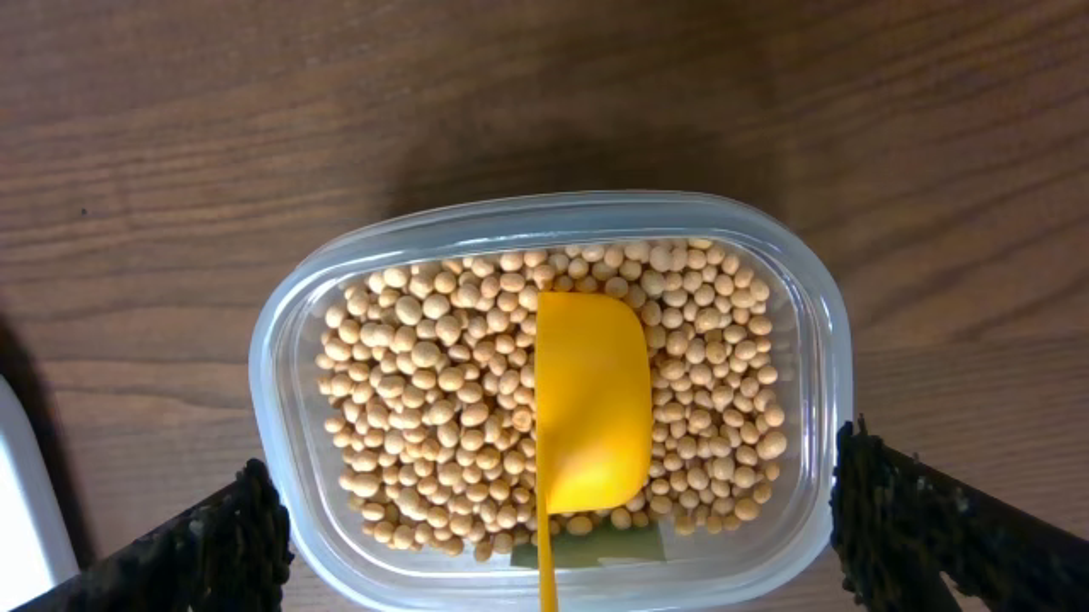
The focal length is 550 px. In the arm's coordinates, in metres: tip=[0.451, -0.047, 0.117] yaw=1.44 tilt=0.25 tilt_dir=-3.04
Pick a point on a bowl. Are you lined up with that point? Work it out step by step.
Bowl: at (724, 568)
Where the gripper would land: (551, 396)
Offset right in the picture ≈ 0.051 m
Offset up in the picture ≈ -0.056 m
Picture right, in the arm's axes = (cos(yaw), sin(yaw)) = (cos(1.44), sin(1.44)) = (0.130, 0.991)
Picture up, in the arm's axes = (-sin(yaw), cos(yaw)) = (-0.991, 0.130)
Move = offset right * picture right + offset up * picture up = 0.051 * (0.130, 0.991) + (-0.056) * (-0.991, 0.130) = (0.062, 0.043) m
Target = tip + move = (0.451, -0.047) + (0.062, 0.043) = (0.513, -0.004) m
Length of the move = sqrt(0.062^2 + 0.043^2) = 0.075 m
Lined up (within 0.02 m)? 0.075 >= 0.02, so no
